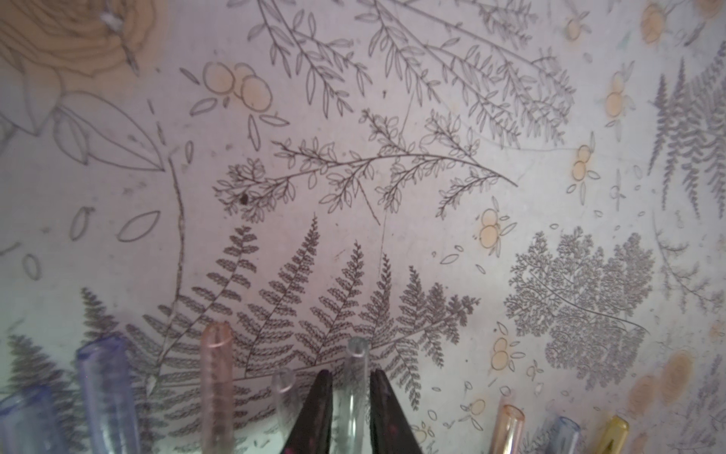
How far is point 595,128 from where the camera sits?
124mm

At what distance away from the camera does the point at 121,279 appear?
0.073 meters

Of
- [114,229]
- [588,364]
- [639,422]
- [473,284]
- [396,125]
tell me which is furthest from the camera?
[639,422]

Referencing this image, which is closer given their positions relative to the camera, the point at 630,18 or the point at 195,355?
the point at 195,355

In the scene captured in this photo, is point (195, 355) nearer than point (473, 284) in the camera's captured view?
Yes

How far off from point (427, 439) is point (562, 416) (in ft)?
0.300

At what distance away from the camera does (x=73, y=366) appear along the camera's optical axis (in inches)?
2.83

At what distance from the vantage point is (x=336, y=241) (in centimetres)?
9.1

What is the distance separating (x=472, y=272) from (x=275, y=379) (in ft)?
0.292

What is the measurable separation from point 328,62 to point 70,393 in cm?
12.0

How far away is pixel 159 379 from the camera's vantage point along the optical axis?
0.258ft

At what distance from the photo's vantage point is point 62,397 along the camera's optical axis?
0.072m

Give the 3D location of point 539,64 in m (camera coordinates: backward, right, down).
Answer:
(-0.109, 0.079, -0.069)

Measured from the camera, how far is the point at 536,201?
0.119 m

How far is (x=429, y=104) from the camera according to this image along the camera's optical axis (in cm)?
9.5

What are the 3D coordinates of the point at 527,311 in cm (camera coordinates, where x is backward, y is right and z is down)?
(-12.6, 8.6, 3.6)

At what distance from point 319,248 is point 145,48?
0.071 m

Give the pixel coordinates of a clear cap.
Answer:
[355, 353]
